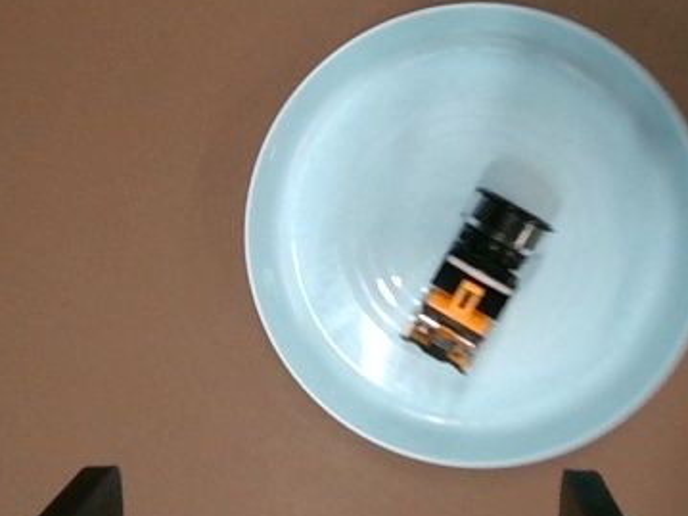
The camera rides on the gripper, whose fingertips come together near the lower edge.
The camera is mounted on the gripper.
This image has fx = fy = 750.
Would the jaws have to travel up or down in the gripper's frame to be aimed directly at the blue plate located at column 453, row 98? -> up
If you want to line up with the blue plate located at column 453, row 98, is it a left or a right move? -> right
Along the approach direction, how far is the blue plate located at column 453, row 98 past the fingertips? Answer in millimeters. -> 149 millimeters
